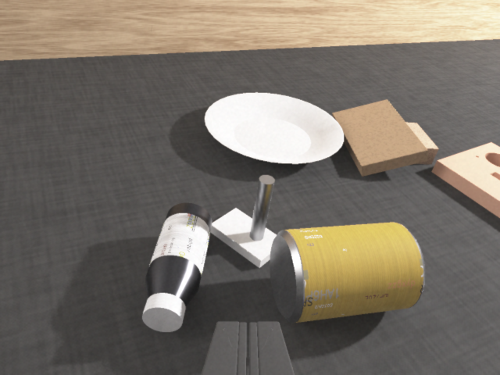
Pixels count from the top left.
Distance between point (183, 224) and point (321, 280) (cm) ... 12.8
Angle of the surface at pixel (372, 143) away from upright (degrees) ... 71
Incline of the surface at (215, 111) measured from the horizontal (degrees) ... 30
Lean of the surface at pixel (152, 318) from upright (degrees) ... 0
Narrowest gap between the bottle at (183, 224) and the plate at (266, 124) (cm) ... 12.4
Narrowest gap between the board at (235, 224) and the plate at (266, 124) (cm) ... 8.0
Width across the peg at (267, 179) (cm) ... 1.4
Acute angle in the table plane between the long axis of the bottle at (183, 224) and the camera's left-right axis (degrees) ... 86
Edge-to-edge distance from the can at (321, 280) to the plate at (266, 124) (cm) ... 13.8
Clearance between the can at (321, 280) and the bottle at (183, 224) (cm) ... 5.6
